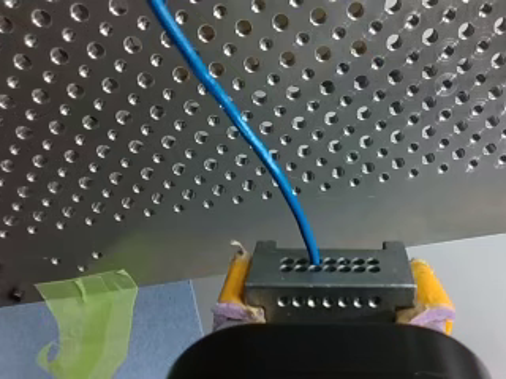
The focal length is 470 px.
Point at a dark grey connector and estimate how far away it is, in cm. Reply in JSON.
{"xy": [324, 273], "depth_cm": 10.6}
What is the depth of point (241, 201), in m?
0.32
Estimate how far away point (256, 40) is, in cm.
25.7
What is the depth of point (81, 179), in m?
0.30
